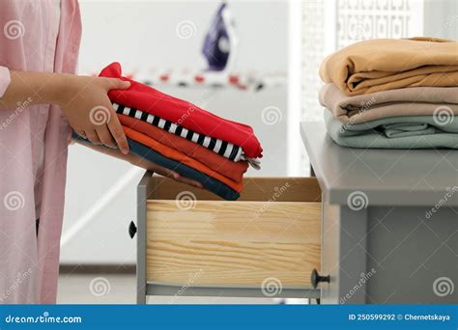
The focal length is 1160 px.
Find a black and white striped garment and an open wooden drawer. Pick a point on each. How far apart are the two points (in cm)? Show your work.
Black and white striped garment: at (185, 133), depth ≈ 212.2 cm
Open wooden drawer: at (228, 238), depth ≈ 210.6 cm
Offset across the image ≈ 20.8 cm
Depth offset = 212.2 − 210.6 = 1.6 cm
Distance = √(offset across the image² + depth offset²) = √(20.8² + 1.6²) = 20.9 cm
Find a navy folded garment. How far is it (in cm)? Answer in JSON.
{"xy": [179, 169], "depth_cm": 213.5}
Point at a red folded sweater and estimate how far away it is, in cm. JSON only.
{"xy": [183, 112], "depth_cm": 211.7}
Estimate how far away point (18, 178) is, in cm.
218.4
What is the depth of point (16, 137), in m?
2.172
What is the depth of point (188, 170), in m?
2.129
